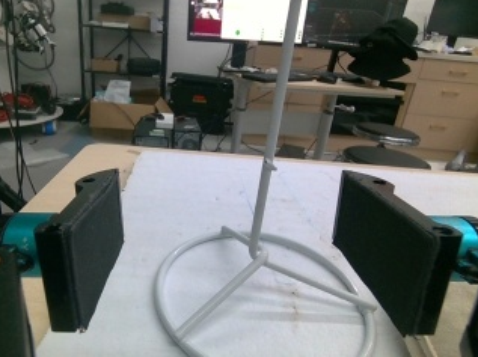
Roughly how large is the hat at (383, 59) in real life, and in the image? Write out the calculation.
Real size ≈ 25.2 cm
Edges: (383, 24), (383, 79)
Size in the image = 79 − 24 = 55 px
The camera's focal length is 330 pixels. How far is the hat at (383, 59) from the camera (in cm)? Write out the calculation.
Depth = focal length × real size / size in the image = 330 × 25.2 / 55 = 151.2 cm
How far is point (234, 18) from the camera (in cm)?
166.4
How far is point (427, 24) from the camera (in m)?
2.686
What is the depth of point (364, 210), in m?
0.091
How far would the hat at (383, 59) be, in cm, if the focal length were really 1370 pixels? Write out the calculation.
Depth = focal length × real size / size in the image = 1370 × 25.2 / 55 = 627.7 cm
